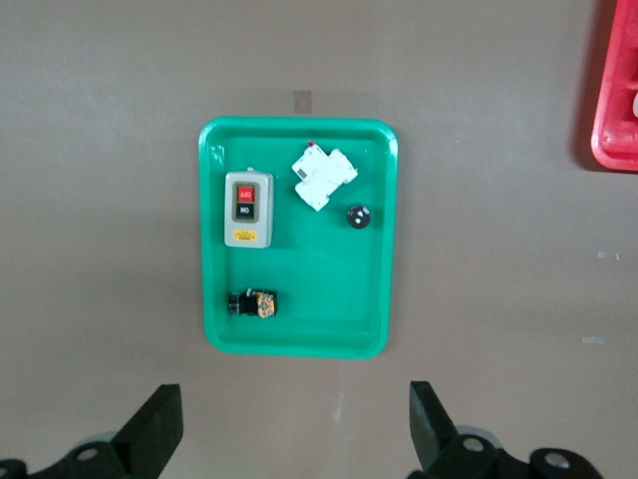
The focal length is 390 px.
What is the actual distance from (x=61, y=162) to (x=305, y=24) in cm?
39.9

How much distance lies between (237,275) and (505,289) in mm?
391

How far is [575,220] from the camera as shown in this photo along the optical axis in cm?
53.2

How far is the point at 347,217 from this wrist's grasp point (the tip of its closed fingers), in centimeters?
35.3

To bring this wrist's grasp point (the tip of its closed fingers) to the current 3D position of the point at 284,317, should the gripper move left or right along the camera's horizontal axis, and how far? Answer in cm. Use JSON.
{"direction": "left", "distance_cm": 4.6}

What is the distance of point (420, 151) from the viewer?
20.71 inches

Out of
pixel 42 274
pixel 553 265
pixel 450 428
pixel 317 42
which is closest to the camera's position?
pixel 450 428

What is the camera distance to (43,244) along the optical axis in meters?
0.582

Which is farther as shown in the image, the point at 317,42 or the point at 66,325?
the point at 66,325

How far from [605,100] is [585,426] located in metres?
0.476

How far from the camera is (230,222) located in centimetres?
50.3

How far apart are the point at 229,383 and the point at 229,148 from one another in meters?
0.360

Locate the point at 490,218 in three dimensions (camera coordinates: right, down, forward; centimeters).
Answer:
(23.6, -3.6, 53.8)

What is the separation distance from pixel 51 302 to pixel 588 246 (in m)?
0.804

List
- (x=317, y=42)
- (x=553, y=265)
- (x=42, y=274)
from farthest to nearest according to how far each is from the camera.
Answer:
1. (x=42, y=274)
2. (x=553, y=265)
3. (x=317, y=42)

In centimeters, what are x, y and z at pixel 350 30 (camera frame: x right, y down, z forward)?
(3.7, -28.0, 50.3)

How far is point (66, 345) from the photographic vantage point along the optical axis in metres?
0.611

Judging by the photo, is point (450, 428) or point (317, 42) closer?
point (450, 428)

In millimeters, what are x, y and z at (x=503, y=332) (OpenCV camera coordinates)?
(268, 131, 567)

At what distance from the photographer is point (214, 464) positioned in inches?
25.03

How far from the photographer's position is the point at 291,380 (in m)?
0.600

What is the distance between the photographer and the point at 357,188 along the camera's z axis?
53.8 cm

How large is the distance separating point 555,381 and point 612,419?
0.107 meters

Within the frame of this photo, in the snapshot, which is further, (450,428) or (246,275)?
(246,275)

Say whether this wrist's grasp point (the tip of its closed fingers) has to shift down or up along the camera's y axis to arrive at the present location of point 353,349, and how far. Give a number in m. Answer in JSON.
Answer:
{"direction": "down", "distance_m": 0.091}

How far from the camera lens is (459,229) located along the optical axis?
1.781 ft

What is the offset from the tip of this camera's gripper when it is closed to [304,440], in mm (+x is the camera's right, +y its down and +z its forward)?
(-18, 254, 454)
